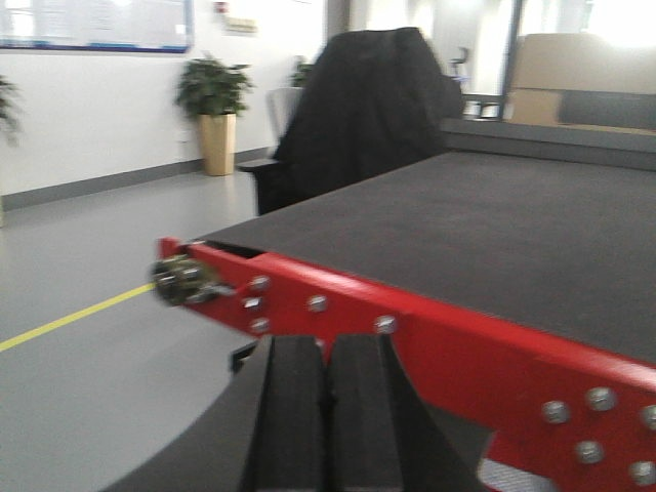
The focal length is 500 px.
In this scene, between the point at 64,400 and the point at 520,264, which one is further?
the point at 64,400

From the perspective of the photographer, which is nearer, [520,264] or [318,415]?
[318,415]

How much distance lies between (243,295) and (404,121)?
119.5 cm

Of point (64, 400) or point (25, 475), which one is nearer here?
point (25, 475)

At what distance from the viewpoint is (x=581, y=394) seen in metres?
0.373

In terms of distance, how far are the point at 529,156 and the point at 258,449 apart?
121.8cm

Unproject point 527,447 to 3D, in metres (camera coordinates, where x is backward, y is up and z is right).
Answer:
(-0.406, -0.177, 0.166)

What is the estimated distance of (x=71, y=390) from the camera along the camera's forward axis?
1.451 meters

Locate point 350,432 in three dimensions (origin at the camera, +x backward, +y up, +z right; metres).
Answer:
(-0.085, -0.035, 0.005)

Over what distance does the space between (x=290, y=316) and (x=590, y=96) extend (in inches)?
42.81

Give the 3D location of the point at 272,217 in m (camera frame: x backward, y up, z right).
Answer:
(-0.765, 0.009, -0.068)

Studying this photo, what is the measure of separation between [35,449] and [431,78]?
1.513m

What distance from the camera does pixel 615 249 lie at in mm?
650

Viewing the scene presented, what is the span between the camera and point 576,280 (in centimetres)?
55.6

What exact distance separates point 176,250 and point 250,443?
21.62 inches

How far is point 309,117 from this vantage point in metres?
1.789

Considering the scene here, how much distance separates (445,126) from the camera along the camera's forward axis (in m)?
1.128

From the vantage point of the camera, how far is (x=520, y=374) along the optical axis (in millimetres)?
402

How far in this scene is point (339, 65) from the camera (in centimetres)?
174.1

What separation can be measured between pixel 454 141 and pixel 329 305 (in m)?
0.802

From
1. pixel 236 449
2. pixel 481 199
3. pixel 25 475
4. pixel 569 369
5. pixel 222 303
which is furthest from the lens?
pixel 25 475

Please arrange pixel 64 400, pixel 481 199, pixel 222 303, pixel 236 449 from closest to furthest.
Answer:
1. pixel 236 449
2. pixel 222 303
3. pixel 481 199
4. pixel 64 400

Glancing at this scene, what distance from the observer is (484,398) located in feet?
1.408
